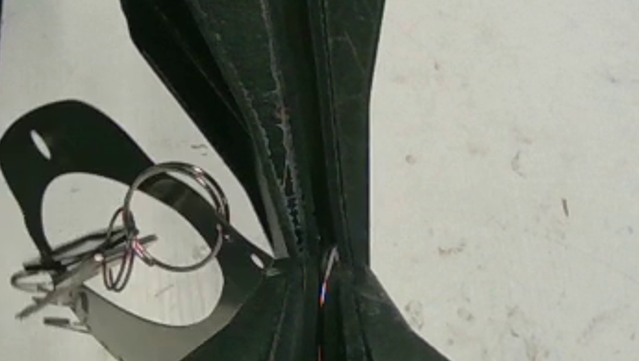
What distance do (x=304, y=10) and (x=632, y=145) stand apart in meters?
0.476

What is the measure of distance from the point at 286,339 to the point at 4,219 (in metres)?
0.328

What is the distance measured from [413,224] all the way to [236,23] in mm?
352

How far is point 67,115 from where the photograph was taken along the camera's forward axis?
0.437 meters

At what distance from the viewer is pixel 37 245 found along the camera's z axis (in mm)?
401

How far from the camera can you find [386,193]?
480mm

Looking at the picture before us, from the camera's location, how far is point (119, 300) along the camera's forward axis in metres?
0.401

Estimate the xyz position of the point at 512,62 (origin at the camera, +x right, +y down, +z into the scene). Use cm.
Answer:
(13.5, -8.3, 56.0)

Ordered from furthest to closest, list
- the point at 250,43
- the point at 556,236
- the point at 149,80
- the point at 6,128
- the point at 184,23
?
the point at 556,236
the point at 149,80
the point at 6,128
the point at 184,23
the point at 250,43

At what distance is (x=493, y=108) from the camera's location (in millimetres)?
536

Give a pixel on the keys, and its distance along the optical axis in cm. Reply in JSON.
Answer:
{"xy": [54, 278], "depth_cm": 39.6}

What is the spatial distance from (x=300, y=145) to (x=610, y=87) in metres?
0.487

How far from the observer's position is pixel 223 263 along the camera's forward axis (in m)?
0.427

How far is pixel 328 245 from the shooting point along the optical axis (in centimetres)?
15.4

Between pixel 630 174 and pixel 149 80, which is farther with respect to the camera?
pixel 630 174

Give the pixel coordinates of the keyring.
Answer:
(152,224)

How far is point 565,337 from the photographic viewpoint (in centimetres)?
47.7

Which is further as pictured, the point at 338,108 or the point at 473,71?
the point at 473,71

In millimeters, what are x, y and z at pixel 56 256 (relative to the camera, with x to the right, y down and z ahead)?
(-130, 38, 401)
